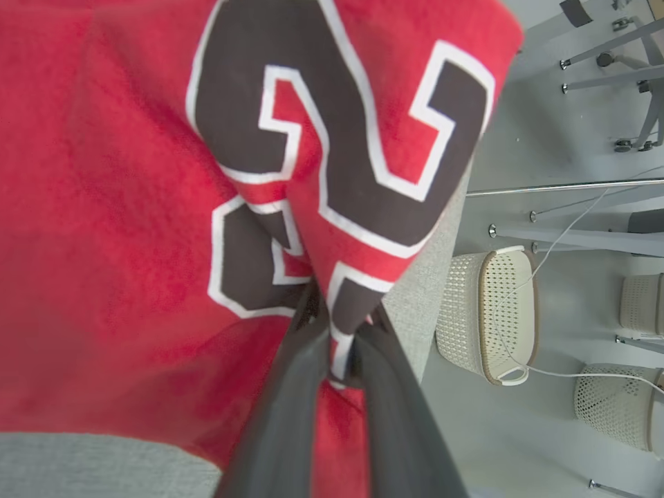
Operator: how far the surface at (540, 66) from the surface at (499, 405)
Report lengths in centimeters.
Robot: ~127.6 cm
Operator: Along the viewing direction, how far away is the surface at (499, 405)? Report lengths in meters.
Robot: ~1.139 m
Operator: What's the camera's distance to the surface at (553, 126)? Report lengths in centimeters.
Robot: ~135.5 cm
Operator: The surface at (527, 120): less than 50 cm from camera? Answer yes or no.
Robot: no
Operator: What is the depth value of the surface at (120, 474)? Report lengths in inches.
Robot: ~6.2 in
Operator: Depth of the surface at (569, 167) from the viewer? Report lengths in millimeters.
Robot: ~1416 mm
